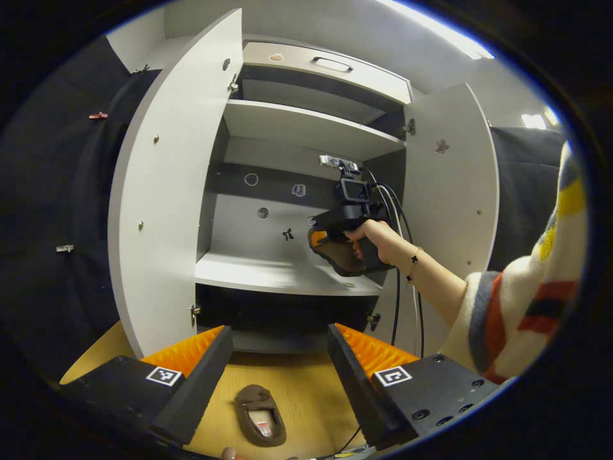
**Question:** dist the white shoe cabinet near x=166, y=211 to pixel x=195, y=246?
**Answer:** 17.2 cm

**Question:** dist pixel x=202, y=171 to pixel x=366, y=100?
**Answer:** 58.5 cm

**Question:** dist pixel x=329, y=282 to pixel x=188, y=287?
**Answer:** 35.1 cm

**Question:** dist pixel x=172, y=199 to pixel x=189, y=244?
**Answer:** 13.3 cm

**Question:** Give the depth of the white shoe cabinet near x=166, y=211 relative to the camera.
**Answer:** 22.0 cm

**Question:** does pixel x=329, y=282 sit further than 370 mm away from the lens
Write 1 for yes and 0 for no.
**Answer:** 1

